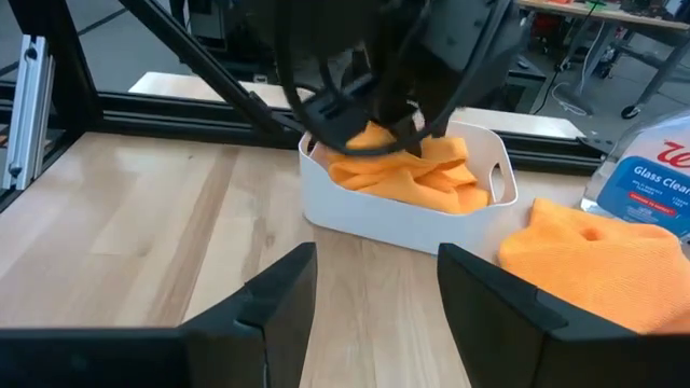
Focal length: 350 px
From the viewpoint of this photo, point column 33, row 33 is 33.8 cm away.
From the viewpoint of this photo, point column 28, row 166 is 33.5 cm away.
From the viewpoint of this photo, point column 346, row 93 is 21.6 cm away.
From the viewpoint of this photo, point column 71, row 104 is 38.6 cm away.
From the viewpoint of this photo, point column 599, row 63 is 342.9 cm away.
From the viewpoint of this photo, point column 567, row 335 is 5.7 cm away.
